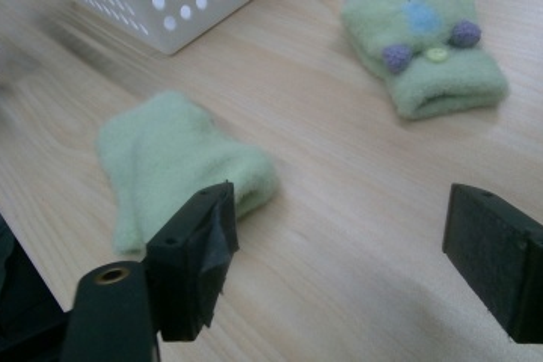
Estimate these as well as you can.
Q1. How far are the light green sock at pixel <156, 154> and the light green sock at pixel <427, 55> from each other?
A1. ~15.4cm

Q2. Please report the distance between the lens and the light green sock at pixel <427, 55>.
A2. ~17.8cm

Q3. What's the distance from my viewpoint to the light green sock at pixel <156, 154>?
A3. ~16.8cm

